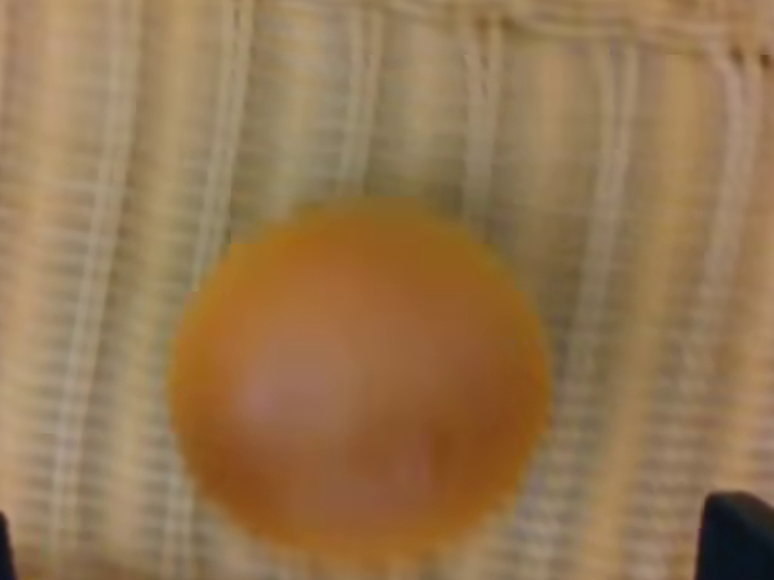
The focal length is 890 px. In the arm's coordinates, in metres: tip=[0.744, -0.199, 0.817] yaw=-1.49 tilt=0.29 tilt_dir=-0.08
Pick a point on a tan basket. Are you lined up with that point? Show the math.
Tan basket: at (74, 126)
Going straight down, the gripper lands at: (325, 419)
Error right in the picture ≈ -0.053 m
Error up in the picture ≈ 0.064 m
Picture right, in the arm's axes = (cos(yaw), sin(yaw)) = (cos(-1.49), sin(-1.49)) = (0.081, -0.997)
Picture up, in the arm's axes = (-sin(yaw), cos(yaw)) = (0.997, 0.081)
Move = error right · picture right + error up · picture up = -0.053 · (0.081, -0.997) + 0.064 · (0.997, 0.081) = (0.060, 0.058) m
Goal = tip + move = (0.744, -0.199) + (0.060, 0.058) = (0.804, -0.141) m
Length of the move = √(0.060² + 0.058²) = 0.083 m
Lined up (within 0.02 m)? 0.083 ≥ 0.02, so no
